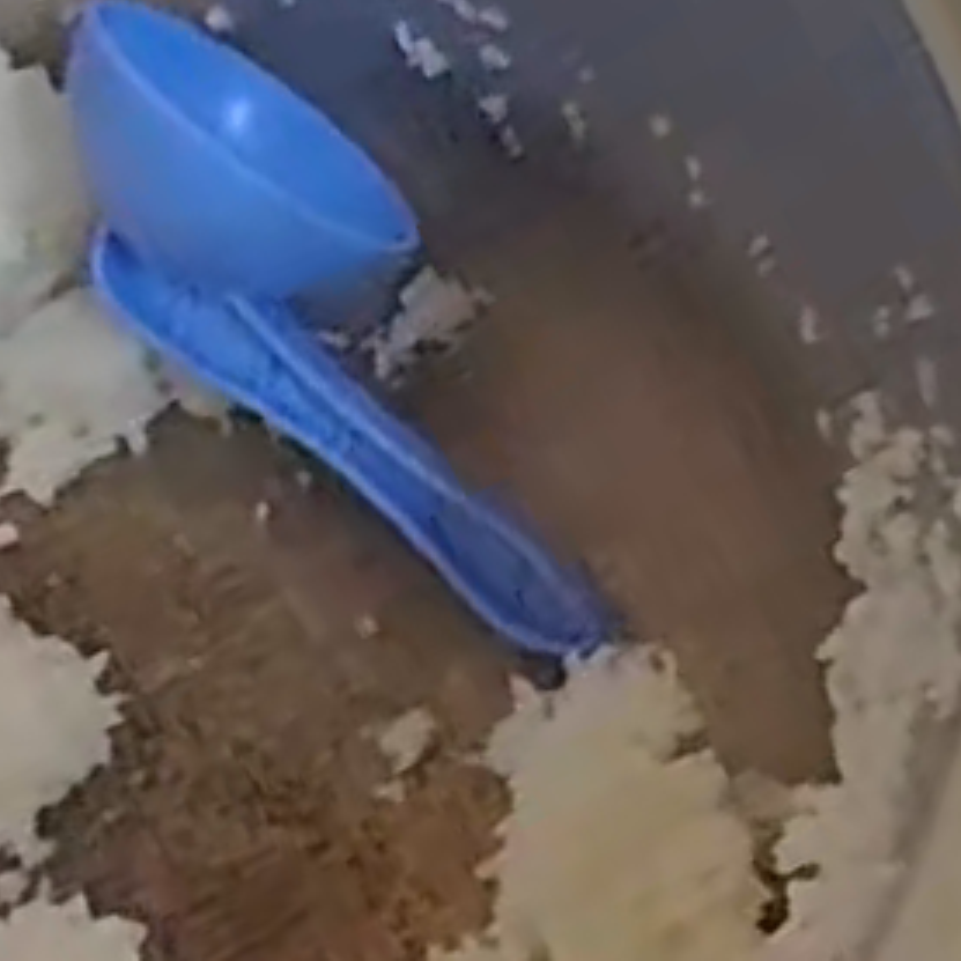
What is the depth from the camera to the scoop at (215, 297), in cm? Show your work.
Edges: (91, 4), (602, 643)
Physical span across the line of sight ≈ 20.5 cm
Span in the image = √((602 − 91)² + (643 − 4)²) = 818 px
Focal length ≈ 2010 px
Distance = focal length × physical span / span in the image = 2010 × 20.5 / 818 = 50.4 cm
